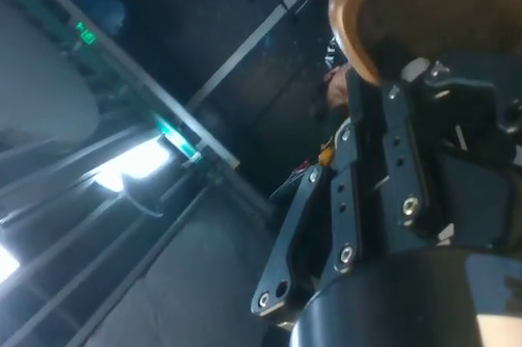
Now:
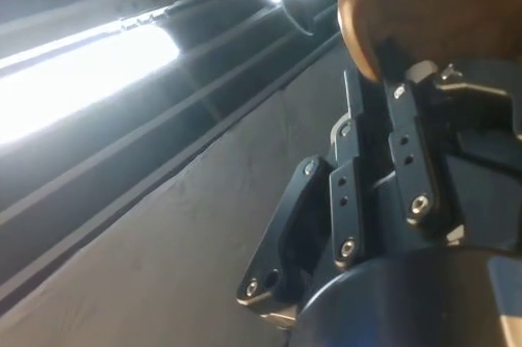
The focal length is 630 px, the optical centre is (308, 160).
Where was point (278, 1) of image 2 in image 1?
[120, 190]
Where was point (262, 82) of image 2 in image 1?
[119, 275]
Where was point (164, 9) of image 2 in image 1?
out of view
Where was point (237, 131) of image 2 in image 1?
[102, 333]
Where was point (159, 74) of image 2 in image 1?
[2, 293]
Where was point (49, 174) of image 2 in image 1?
out of view
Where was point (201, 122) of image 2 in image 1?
[58, 334]
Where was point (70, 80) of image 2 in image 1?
out of view
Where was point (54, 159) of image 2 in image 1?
out of view
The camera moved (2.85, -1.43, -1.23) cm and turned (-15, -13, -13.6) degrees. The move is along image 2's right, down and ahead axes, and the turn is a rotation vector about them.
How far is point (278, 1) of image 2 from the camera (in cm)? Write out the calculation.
In image 1: (120, 190)
Lens distortion: small
Corrected for the turn = (120, 190) rotated by (15, 13, 13.6) degrees = (282, -2)
Shift in x = 282 - 278 = 4 px, too small to triangulate
Depth: about 334.2 cm
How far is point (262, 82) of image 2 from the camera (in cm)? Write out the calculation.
In image 1: (119, 275)
Lens distortion: small
Corrected for the turn = (119, 275) rotated by (15, 13, 13.6) degrees = (266, 79)
Shift in x = 266 - 262 = 4 px, too small to triangulate
Depth: about 304.7 cm
